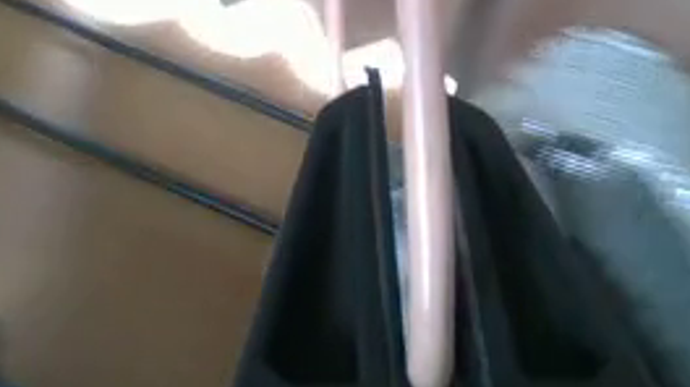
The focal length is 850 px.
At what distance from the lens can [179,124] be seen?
3.761 ft

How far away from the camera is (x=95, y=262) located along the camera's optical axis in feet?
3.551

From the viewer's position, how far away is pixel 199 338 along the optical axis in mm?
1060

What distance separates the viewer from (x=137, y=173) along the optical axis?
112.2 centimetres

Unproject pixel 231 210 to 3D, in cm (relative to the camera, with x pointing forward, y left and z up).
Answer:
(111.2, 14.8, -2.1)

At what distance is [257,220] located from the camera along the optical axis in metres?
1.108

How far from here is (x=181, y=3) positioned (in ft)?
3.948

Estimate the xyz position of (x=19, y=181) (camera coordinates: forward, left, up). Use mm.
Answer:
(1111, 426, 16)

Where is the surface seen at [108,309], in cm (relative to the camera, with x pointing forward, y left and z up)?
(106.6, 29.4, -14.4)

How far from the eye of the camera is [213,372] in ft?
3.428

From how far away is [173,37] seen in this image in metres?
1.186

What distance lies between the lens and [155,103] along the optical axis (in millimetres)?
1155
